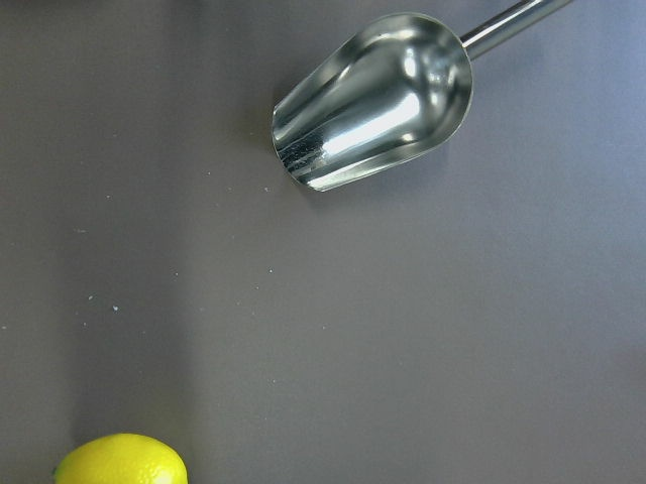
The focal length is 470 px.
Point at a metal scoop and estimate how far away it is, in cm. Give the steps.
Position in the image: (389, 96)
Edges: (374, 22), (460, 122)
Span in the image = sqrt((460 - 374)^2 + (122 - 22)^2) = 132 px
Physical span: about 9.2 cm
Depth = focal length * physical span / span in the image = 470 * 9.2 / 132 = 32.8 cm
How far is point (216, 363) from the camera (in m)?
0.357
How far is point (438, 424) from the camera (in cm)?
38.0
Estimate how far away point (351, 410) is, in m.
0.371
